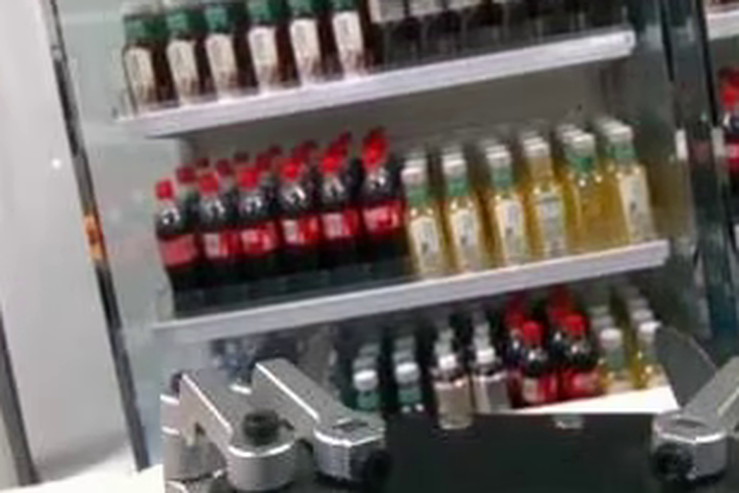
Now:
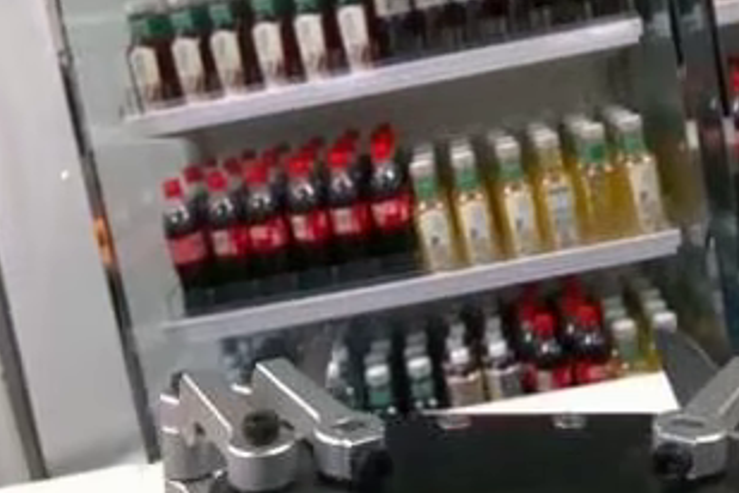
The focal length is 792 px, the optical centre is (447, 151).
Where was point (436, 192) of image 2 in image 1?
[427, 199]
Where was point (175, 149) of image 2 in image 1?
[168, 150]
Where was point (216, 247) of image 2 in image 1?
[207, 249]
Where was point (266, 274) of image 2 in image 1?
[256, 277]
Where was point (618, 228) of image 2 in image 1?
[607, 238]
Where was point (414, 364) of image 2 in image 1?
[402, 370]
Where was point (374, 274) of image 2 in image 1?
[364, 279]
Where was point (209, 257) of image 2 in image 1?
[200, 258]
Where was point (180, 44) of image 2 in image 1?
[175, 46]
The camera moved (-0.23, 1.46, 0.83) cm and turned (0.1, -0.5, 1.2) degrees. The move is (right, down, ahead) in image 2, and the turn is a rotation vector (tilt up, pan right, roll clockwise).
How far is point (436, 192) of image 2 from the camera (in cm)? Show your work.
Match in image 1: (427, 199)
Lens distortion: small
With the camera's turn undone = (427, 199) rotated by (-0.1, 0.5, -1.2) degrees = (435, 201)
Shift in y = 201 − 192 = 9 px, too small to triangulate
Estimated depth ≈ 135.4 cm
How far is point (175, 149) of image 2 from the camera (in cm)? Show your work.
Match in image 1: (168, 150)
Lens distortion: small
With the camera's turn undone = (168, 150) rotated by (-0.1, 0.5, -1.2) degrees = (176, 157)
Shift in y = 157 − 149 = 8 px, too small to triangulate
Estimated depth ≈ 157.9 cm
